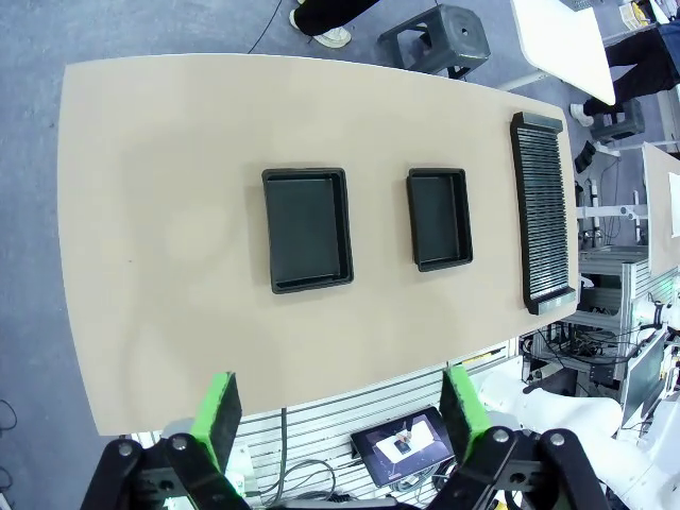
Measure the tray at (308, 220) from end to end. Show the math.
Physical size ≈ 18.8 cm
Endpoints: (303, 169), (313, 288)
Size in the image = √((313 - 303)² + (288 - 169)²) = 119 px
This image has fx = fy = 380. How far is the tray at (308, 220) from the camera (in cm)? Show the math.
Depth = focal length · physical size / size in the image = 380 · 18.8 / 119 = 60.0 cm
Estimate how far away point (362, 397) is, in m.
0.846
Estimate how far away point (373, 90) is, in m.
0.659
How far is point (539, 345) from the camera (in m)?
2.046
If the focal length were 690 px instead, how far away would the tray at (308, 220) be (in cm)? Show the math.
Depth = focal length · physical size / size in the image = 690 · 18.8 / 119 = 109.0 cm
